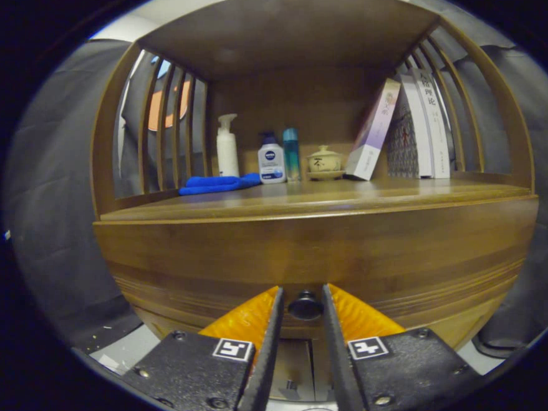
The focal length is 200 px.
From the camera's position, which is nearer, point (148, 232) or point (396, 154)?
point (148, 232)

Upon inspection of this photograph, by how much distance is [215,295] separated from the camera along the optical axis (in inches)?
6.16

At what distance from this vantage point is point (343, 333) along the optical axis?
0.247 ft

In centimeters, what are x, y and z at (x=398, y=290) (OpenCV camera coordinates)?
(9.7, 7.9, 12.4)

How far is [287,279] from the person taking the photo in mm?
139

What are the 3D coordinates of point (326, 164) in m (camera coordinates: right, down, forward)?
(0.120, -0.110, 0.443)

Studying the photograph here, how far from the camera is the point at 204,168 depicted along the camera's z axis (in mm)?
537

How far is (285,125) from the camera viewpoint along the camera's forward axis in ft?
1.697

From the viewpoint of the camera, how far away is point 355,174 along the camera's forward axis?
0.348 m

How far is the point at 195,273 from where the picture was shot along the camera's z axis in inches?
6.12

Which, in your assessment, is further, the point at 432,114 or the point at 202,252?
the point at 432,114

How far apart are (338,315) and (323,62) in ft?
2.026

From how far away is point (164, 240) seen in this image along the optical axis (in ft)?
0.508

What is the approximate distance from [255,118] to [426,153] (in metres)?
0.451

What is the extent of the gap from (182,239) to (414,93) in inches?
18.03

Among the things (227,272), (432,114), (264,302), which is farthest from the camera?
(432,114)

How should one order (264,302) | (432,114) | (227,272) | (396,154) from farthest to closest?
(396,154)
(432,114)
(227,272)
(264,302)

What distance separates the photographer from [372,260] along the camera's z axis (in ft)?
0.406

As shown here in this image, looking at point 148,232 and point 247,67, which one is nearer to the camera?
point 148,232

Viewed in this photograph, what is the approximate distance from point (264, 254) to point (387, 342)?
0.102 m

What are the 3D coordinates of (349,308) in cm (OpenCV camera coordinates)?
(4.3, 7.2, 10.0)

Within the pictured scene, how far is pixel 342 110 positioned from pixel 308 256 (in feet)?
1.669

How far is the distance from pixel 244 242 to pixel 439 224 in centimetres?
14.3
